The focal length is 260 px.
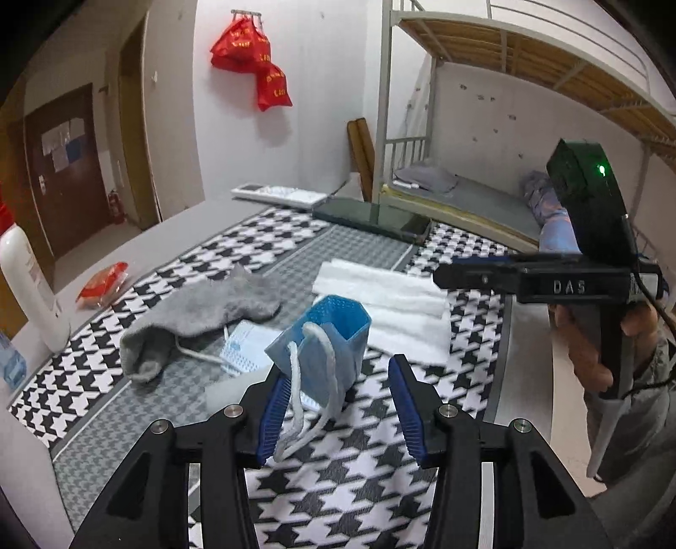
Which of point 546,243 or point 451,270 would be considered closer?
point 451,270

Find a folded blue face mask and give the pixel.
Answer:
(330,350)

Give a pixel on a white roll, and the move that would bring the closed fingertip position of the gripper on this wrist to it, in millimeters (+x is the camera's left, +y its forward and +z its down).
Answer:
(224, 388), offset (79, 27, 30)

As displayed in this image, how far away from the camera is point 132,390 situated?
0.472 feet

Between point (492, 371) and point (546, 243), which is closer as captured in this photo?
point (492, 371)

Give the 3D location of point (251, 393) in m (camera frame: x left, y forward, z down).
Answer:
(0.032, 0.086, 0.036)

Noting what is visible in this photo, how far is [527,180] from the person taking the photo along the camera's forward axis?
4.806 ft

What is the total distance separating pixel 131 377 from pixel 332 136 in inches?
82.30

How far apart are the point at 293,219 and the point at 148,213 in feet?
8.476

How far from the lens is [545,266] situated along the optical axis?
110 millimetres

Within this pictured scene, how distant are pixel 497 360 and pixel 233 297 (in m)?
0.229

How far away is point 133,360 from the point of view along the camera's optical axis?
140mm

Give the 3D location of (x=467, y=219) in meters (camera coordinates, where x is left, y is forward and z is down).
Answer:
(-0.630, 1.147, -0.371)

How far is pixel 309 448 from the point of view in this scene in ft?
0.432

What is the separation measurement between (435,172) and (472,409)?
1.632m

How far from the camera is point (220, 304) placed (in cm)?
20.5

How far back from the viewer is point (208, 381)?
0.162m

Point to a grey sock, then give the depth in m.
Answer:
[198, 312], 0.193 m

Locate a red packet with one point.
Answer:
(104,282)

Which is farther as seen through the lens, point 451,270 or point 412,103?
point 412,103

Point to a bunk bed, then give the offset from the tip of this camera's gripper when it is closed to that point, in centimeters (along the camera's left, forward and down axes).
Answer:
(464, 199), offset (-71.2, 116.9, -57.6)

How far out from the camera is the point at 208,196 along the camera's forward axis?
115.0 cm
